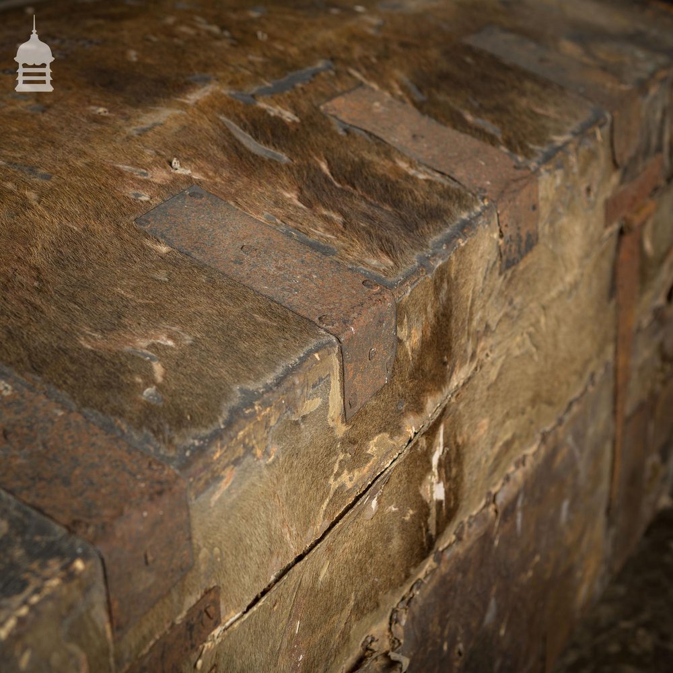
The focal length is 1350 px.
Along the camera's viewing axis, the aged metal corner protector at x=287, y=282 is 0.610 m out.
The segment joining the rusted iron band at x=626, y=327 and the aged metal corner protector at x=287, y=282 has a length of 0.342 m.
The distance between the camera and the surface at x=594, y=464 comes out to 0.887 m.
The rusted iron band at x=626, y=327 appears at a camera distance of 0.879 m.
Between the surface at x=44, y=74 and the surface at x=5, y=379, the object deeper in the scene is the surface at x=44, y=74.
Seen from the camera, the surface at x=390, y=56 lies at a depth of 0.789 m.
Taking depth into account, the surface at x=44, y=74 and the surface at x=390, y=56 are 0.204 m apart.
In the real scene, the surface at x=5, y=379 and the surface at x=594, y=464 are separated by 0.463 m, point to point.
